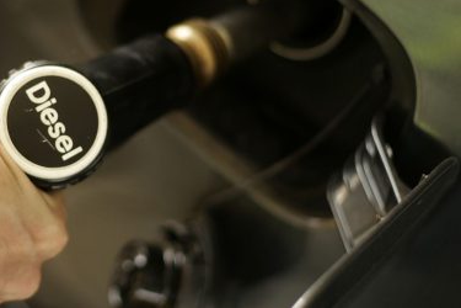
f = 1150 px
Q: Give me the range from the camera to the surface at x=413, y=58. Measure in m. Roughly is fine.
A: approx. 0.58 meters
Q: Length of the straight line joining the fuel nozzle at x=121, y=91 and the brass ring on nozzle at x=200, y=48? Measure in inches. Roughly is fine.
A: approx. 3 inches
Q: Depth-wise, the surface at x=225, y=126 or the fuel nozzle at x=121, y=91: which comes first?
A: the fuel nozzle at x=121, y=91
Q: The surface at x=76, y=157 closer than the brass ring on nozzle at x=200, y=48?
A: yes
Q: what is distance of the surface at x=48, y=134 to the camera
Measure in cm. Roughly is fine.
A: approx. 57 centimeters
